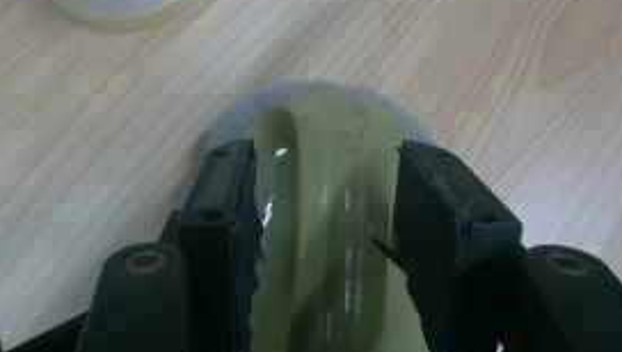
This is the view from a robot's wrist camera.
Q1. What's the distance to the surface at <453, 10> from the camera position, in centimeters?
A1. 20.0

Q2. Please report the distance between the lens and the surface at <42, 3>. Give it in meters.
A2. 0.181

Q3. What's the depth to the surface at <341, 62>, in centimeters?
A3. 18.7

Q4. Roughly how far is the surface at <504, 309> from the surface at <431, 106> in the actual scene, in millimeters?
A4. 118

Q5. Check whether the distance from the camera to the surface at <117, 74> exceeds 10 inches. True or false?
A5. False.

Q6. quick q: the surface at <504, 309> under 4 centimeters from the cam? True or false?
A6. False.

